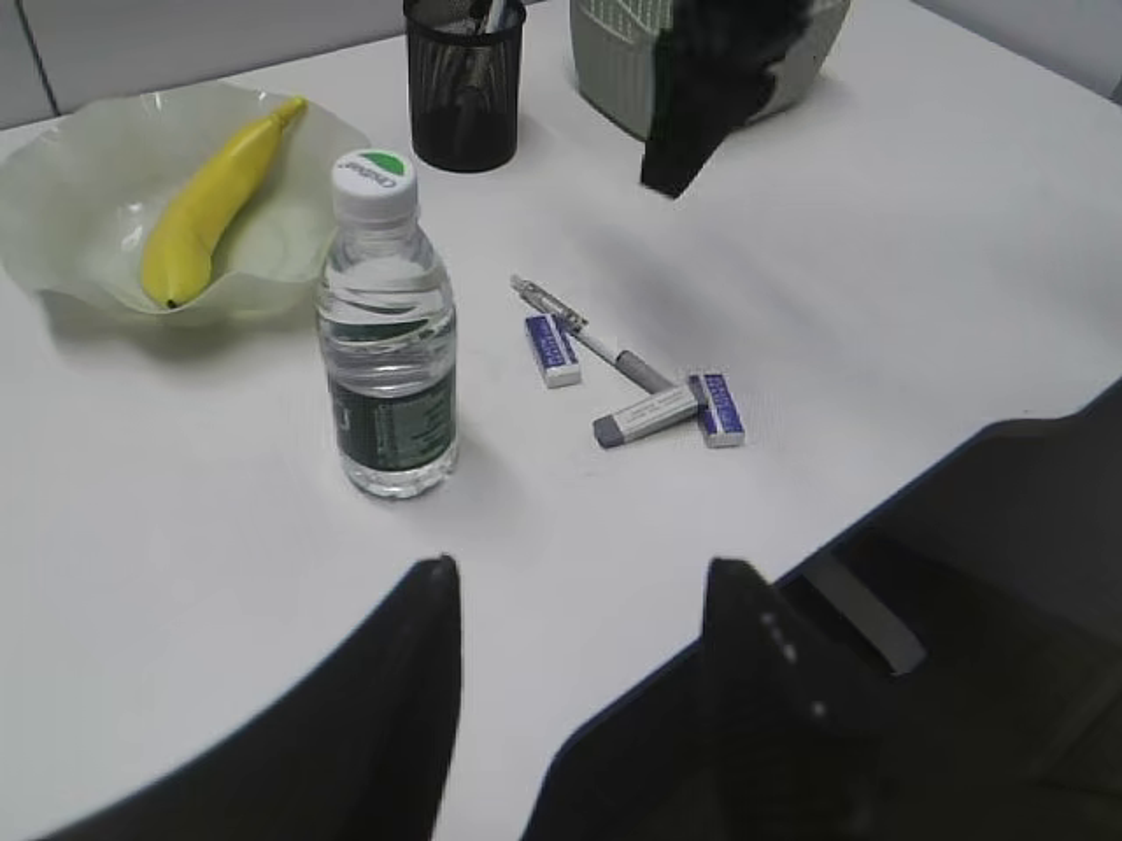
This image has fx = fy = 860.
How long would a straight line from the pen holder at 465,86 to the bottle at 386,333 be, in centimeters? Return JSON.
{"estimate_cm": 29.3}
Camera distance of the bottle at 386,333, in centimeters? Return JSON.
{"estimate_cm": 34.6}
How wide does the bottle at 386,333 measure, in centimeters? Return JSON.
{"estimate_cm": 5.6}
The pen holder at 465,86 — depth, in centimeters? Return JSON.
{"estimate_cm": 57.8}
